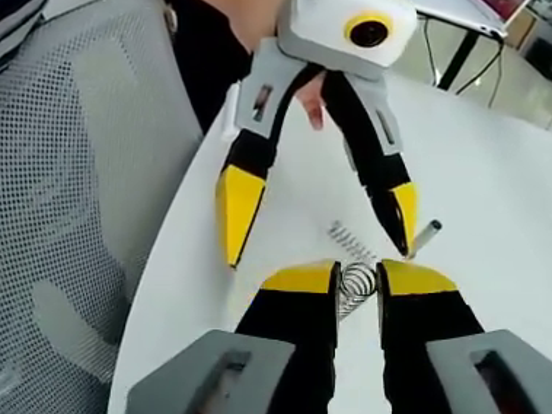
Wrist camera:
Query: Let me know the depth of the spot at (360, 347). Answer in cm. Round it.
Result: It's about 23 centimeters away.
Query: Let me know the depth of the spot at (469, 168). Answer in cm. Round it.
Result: It's about 40 centimeters away.
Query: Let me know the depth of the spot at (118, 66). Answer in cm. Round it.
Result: It's about 21 centimeters away.
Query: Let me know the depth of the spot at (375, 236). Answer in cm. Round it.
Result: It's about 30 centimeters away.
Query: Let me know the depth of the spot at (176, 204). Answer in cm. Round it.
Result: It's about 28 centimeters away.
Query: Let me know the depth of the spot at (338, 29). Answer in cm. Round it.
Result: It's about 14 centimeters away.
